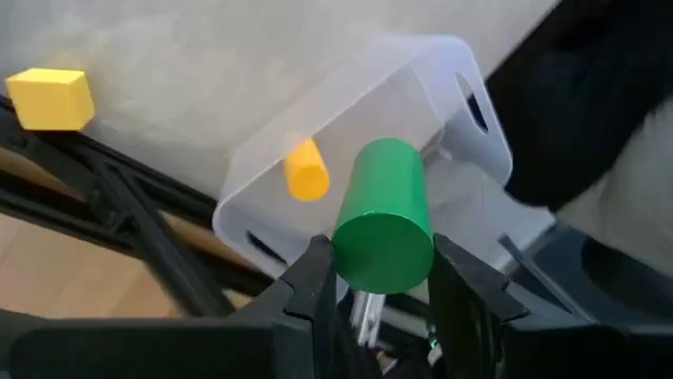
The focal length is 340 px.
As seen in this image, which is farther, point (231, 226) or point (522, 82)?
point (522, 82)

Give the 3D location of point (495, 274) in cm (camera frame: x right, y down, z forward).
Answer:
(3.5, 1.8, 7.6)

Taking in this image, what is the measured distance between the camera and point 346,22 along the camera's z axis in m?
0.251

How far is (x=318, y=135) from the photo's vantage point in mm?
292

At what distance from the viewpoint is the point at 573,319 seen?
5.9cm

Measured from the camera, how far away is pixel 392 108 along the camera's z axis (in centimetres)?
29.7

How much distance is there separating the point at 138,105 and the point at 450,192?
30.1 cm

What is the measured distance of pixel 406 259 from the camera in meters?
0.099

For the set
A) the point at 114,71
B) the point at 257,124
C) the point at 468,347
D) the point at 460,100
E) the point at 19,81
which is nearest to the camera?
the point at 468,347

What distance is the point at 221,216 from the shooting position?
8.66 inches

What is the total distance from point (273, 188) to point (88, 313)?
21.1 cm

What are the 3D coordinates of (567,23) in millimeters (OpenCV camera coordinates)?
(198, -147, 293)

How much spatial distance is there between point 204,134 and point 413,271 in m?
0.221

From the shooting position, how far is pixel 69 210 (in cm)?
24.5

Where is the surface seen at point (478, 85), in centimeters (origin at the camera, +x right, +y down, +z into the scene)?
(8.8, -6.8, 21.3)

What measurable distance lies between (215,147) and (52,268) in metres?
0.170

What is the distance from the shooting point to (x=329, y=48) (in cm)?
25.8

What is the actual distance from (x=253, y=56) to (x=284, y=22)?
32 millimetres

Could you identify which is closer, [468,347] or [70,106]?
[468,347]

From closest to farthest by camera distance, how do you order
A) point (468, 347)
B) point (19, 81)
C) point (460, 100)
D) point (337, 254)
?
point (468, 347), point (337, 254), point (19, 81), point (460, 100)

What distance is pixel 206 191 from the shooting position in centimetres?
29.3

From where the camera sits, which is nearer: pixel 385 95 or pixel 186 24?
pixel 186 24

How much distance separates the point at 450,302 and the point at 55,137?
262 millimetres
